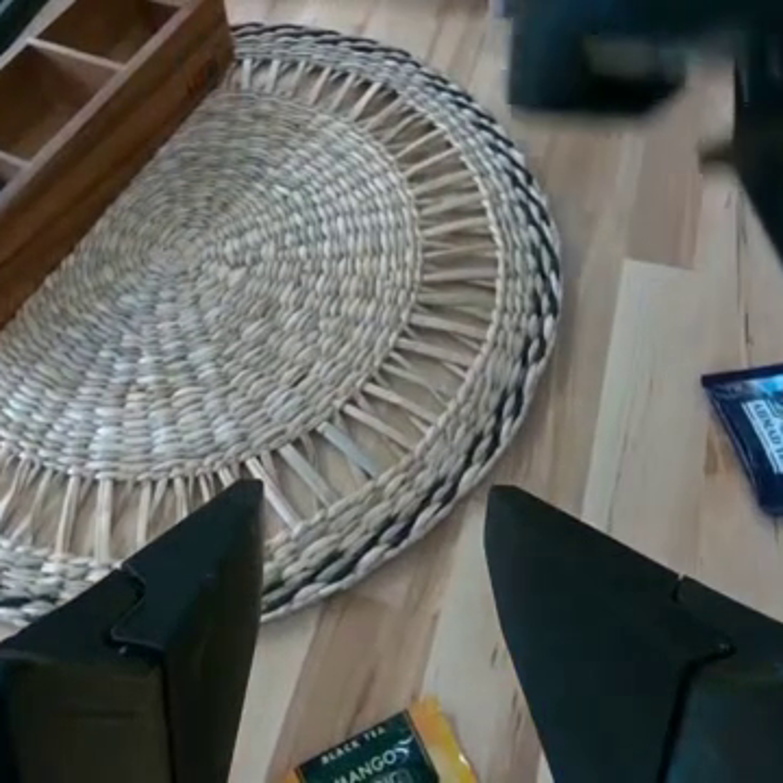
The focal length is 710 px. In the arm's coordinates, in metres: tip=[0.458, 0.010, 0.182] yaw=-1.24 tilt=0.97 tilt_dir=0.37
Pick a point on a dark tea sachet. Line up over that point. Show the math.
Dark tea sachet: pixel (771, 401)
Going straight down, the gripper lands at: (389, 728)
Error right in the image ≈ 0.167 m
Error up in the image ≈ 0.120 m
Image right, in the arm's axes = (cos(yaw), sin(yaw)) = (cos(-1.24), sin(-1.24)) = (0.325, -0.946)
Image up, in the arm's axes = (-sin(yaw), cos(yaw)) = (0.946, 0.325)
Move = error right · image right + error up · image up = 0.167 · (0.325, -0.946) + 0.120 · (0.946, 0.325) = (0.168, -0.119) m
Target = tip + move = (0.458, 0.010) + (0.168, -0.119) = (0.626, -0.109) m
Distance to move = √(0.168² + (-0.119)²) = 0.206 m
Lined up before moving (within 0.02 m)? 0.206 ≥ 0.02, so no
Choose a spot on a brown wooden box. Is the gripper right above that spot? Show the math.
Brown wooden box: pixel (85, 96)
Going straight down, the gripper lands at: (389, 728)
Error right in the image ≈ -0.146 m
Error up in the image ≈ 0.305 m
Image right, in the arm's axes = (cos(yaw), sin(yaw)) = (cos(-1.24), sin(-1.24)) = (0.325, -0.946)
Image up, in the arm's axes = (-sin(yaw), cos(yaw)) = (0.946, 0.325)
Move = error right · image right + error up · image up = -0.146 · (0.325, -0.946) + 0.305 · (0.946, 0.325) = (0.241, 0.237) m
Target = tip + move = (0.458, 0.010) + (0.241, 0.237) = (0.699, 0.247) m
Distance to move = √(0.241² + 0.237²) = 0.338 m
Lined up (within 0.02 m)? 0.338 ≥ 0.02, so no
